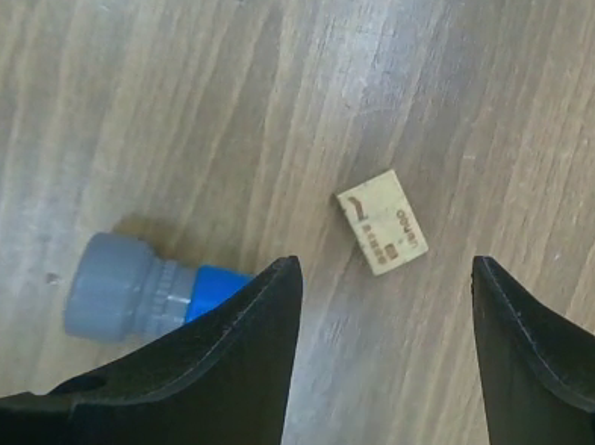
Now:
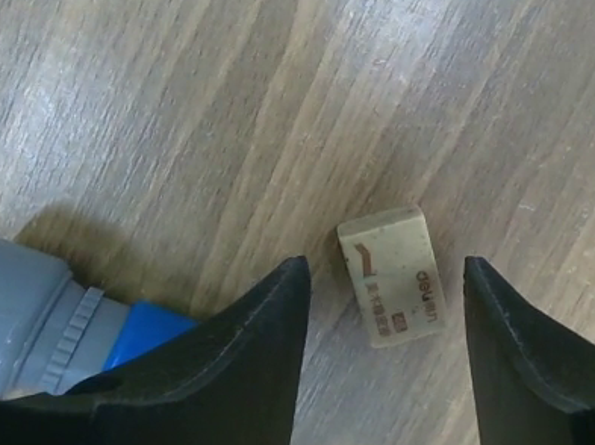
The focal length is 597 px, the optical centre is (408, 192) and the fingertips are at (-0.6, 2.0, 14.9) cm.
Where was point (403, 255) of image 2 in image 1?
[384, 199]
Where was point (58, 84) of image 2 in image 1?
[124, 122]
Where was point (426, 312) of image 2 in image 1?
[409, 241]
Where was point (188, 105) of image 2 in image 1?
[216, 121]
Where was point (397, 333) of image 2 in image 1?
[391, 260]
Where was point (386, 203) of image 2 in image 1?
[367, 168]
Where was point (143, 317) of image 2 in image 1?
[207, 276]
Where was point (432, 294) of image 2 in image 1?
[410, 226]
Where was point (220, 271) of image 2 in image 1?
[256, 239]
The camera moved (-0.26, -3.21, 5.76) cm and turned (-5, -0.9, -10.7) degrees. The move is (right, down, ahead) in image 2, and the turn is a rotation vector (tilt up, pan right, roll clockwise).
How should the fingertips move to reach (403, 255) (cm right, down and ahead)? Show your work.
Match in image 1: (384, 199)
Lens distortion: small
Without the rotation = (384, 199) rotated by (5, 0.9, 10.7) degrees = (397, 143)
Parallax in y = 143 - 255 = -112 px
Pixels from centre = 143 - 192 = -49 px
Depth = (focal length * move down - pixels from centre * move ahead) / parallax = (597 * (-3.21) - (-49) * 5.76) / (-112) = (-1916.37 - (-282.24)) / (-112) = -1634.13 / (-112) = 14.6 cm
Right of the camera = (x - centre x) * depth / focal length = (403 - 408) * 14.6 / 597 = -0.1 cm
Down from the camera = (y - centre y) * depth / focal length = (255 - 192) * 14.6 / 597 = 1.5 cm
Offset = (right, down, depth) - fingertips = (-0.1, 1.5, 14.6) - (-0.6, 2.0, 14.9) = (0.5, -0.5, -0.3) cm
Would closing now pinch that exact spot? yes
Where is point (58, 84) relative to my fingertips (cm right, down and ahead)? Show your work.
Match in image 1: (124, 122)
Lens distortion: small
Without the rotation = (124, 122) rotated by (5, 0.9, 10.7) degrees = (153, 18)
Parallax in x = 153 - 58 = 95 px
Pixels from centre = 153 - 408 = -255 px
Depth = (focal length * move right - pixels from centre * move ahead) / parallax = (597 * (-0.26) - (-255) * 5.76) / 95 = (-155.22 - (-1468.8)) / 95 = 1313.58 / 95 = 13.8 cm
Right of the camera ≈ -8.2 cm
Down from the camera ≈ -2.6 cm
Offset = (right, down, depth) - fingertips = (-8.2, -2.6, 13.8) - (-0.6, 2.0, 14.9) = (-7.6, -4.6, -1.1) cm
Would closing now pinch that exact spot? no
